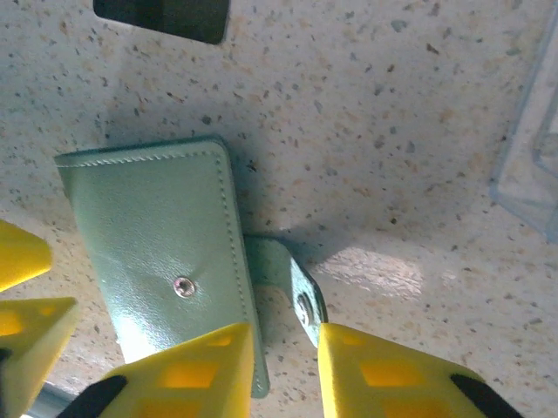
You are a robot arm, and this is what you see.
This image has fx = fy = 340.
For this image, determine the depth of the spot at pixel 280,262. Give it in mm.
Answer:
about 134 mm
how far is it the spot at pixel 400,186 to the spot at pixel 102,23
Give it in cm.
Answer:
about 12.4 cm
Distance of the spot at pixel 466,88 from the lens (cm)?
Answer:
about 9.9 cm
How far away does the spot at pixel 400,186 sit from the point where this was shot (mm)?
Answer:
about 114 mm
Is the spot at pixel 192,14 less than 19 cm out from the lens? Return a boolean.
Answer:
true
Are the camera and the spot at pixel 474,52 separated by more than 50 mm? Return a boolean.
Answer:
true
